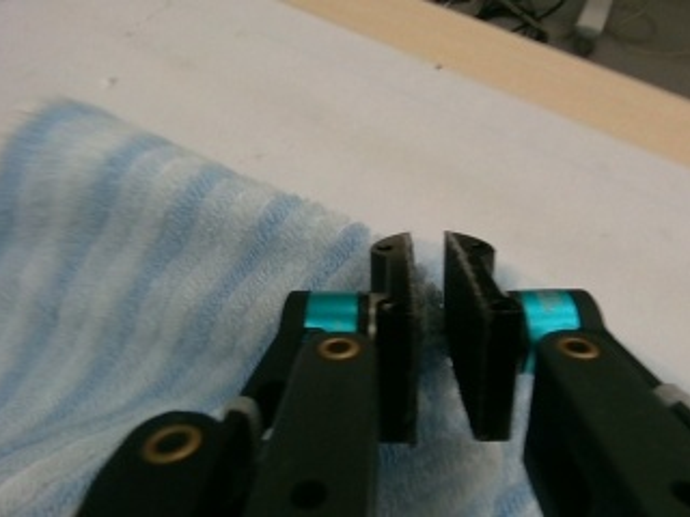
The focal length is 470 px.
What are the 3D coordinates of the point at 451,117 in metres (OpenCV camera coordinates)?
(0.047, -0.062, 0.202)

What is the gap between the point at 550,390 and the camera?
0.063 metres

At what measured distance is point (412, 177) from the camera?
0.184 m

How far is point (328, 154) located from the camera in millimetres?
192

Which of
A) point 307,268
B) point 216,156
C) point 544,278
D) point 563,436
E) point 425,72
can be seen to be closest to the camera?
point 563,436

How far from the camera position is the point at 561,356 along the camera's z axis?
6.5 cm

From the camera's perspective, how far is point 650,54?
1.225 m

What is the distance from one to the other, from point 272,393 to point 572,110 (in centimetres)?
19.6

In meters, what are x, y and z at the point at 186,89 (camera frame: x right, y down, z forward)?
(-0.070, -0.075, 0.214)

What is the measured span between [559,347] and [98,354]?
111 mm

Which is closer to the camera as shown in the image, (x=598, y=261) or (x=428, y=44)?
(x=598, y=261)

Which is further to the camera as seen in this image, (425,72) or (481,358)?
(425,72)

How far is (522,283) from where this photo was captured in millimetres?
159

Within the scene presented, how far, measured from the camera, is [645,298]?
0.508ft

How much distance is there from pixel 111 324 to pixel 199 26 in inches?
6.89

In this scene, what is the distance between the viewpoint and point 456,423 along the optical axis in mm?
107

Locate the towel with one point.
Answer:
(117, 281)

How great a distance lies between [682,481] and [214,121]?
0.651 ft
